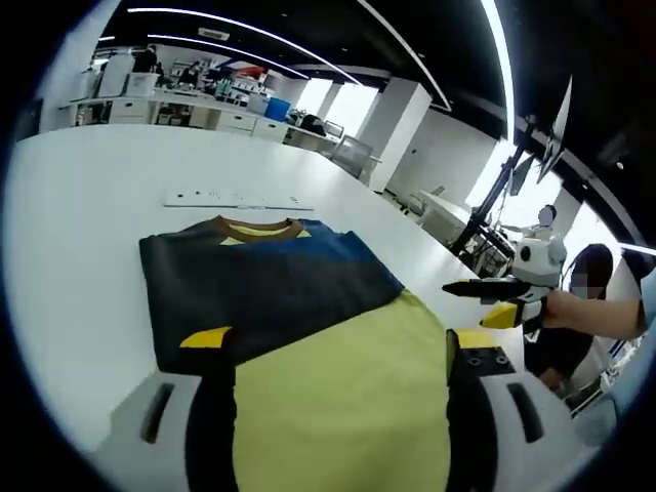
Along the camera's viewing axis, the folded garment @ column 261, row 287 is 0.209 m out.
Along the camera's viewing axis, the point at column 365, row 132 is 4.017 m out.
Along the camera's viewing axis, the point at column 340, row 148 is 2.737 m out.
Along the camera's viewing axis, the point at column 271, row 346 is 0.161 m out.
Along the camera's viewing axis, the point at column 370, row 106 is 4.467 m out.
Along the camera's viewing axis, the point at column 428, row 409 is 0.157 m out.
